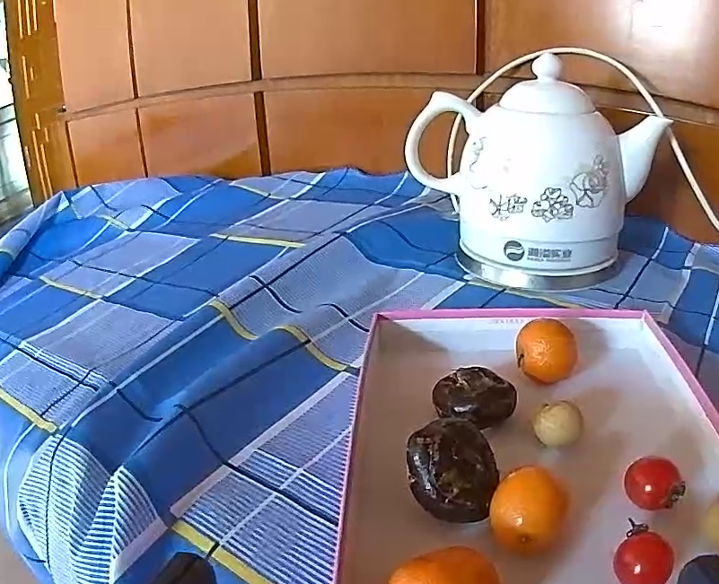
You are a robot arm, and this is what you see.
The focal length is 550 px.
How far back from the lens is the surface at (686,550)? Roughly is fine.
roughly 19 cm
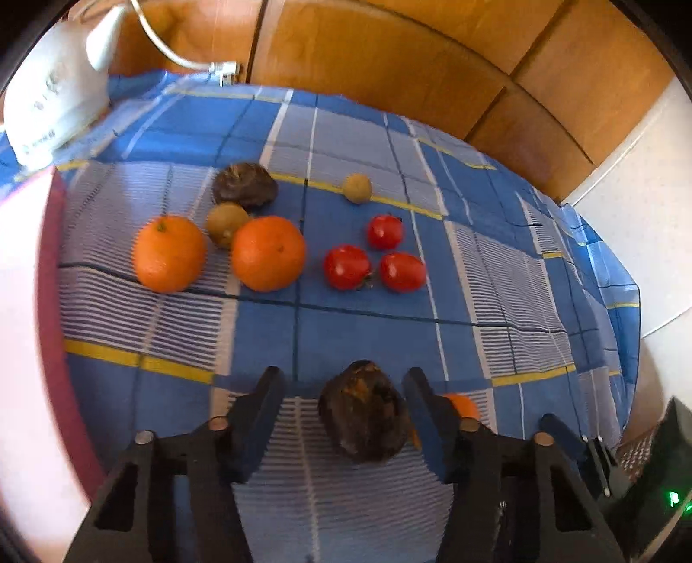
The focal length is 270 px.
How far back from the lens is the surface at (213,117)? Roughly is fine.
roughly 20 cm
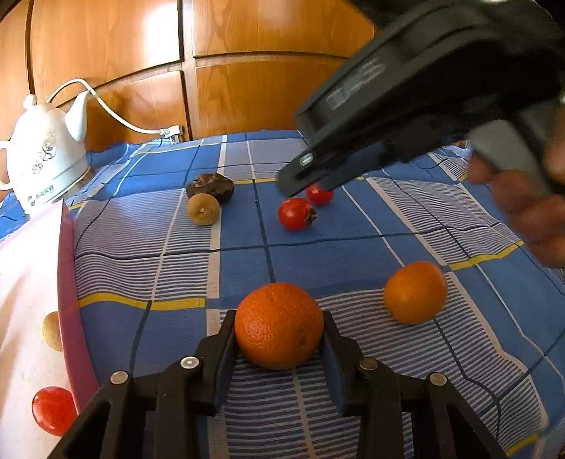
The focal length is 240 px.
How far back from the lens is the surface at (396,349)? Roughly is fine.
roughly 11 cm
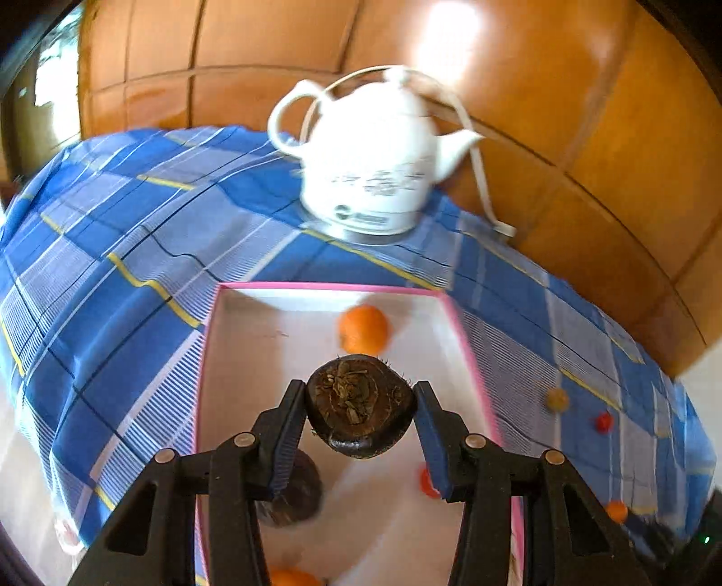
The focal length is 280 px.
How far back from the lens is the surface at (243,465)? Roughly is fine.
roughly 6 cm
